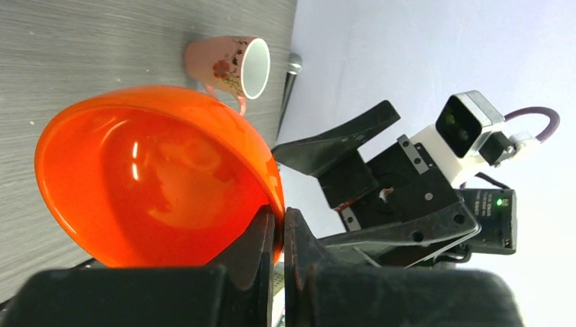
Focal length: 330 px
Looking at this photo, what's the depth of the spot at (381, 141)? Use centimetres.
I'd say 82.1 centimetres.

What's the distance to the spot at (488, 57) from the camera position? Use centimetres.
It's roughly 69.9 centimetres from the lens.

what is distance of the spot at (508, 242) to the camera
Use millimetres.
Its depth is about 308 millimetres.

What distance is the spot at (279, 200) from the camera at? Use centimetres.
12.8 centimetres from the camera.

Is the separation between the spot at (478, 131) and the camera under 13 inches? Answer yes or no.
Yes.

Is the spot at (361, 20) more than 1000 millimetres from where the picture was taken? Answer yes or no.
No.

